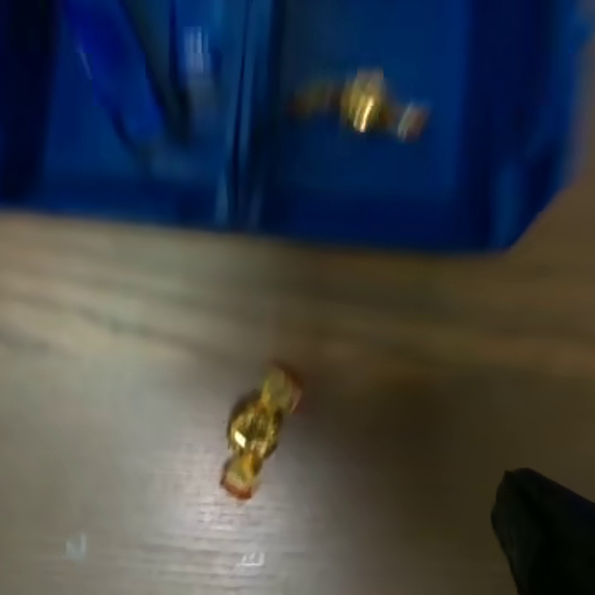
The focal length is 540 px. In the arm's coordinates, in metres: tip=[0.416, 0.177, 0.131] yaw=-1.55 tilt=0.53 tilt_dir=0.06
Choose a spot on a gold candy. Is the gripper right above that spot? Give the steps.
Gold candy: pixel (268, 405)
Going straight down, the gripper lands at: (258, 384)
Gap right in the picture: about 0.005 m
Gap up in the picture: about -0.008 m
Picture right, in the arm's axes = (cos(yaw), sin(yaw)) = (cos(-1.55), sin(-1.55)) = (0.021, -1.000)
Picture up, in the arm's axes = (-sin(yaw), cos(yaw)) = (1.000, 0.021)
Move = gap right * picture right + gap up * picture up = 0.005 * (0.021, -1.000) + (-0.008) * (1.000, 0.021) = (-0.008, -0.005) m
Target = tip + move = (0.416, 0.177) + (-0.008, -0.005) = (0.408, 0.172) m
Distance to move = sqrt((-0.008)^2 + (-0.005)^2) = 0.009 m
Lined up (within 0.02 m)? 0.009 < 0.02, so yes
